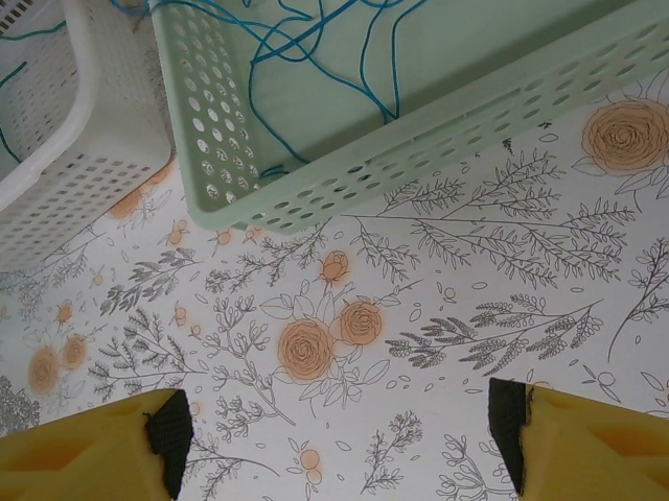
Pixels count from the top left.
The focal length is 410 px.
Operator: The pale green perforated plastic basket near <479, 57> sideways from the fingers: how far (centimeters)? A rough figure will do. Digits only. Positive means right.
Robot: 9
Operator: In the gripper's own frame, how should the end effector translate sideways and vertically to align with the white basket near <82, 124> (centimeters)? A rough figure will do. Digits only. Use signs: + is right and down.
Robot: -14, -4
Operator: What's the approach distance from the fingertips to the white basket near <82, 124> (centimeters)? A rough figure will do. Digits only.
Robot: 16
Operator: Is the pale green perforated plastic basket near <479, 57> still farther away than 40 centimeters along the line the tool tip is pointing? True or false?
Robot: False.
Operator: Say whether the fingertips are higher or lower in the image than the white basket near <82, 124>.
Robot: Lower.
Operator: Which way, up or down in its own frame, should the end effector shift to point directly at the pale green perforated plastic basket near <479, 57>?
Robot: up
